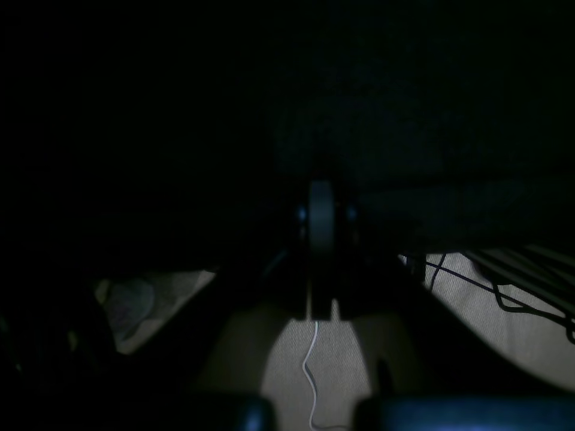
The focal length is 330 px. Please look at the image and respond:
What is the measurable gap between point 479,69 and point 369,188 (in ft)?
0.18

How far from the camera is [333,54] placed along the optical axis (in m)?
0.10

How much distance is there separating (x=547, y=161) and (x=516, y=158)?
1.3cm

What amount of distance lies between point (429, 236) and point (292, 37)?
81mm

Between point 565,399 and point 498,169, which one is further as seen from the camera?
point 498,169

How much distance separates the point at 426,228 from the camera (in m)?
0.11

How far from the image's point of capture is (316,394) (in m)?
0.91

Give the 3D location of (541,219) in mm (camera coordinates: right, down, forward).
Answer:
(94, 1, 111)

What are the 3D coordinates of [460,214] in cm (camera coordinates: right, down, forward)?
(6.2, -0.1, 11.2)

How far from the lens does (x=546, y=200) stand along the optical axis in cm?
11.0

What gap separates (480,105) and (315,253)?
0.251ft

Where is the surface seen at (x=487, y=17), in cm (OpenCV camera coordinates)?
(6.5, -6.5, 10.0)

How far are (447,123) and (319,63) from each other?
1.87 inches

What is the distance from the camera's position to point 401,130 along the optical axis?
4.22 inches

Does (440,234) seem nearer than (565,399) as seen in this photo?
No

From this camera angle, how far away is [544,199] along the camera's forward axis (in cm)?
11.0

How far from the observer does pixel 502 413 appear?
0.110ft

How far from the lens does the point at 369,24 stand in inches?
3.95

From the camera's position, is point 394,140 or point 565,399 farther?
point 394,140

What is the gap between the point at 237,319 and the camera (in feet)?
0.22

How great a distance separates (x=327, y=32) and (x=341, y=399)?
101.3 centimetres
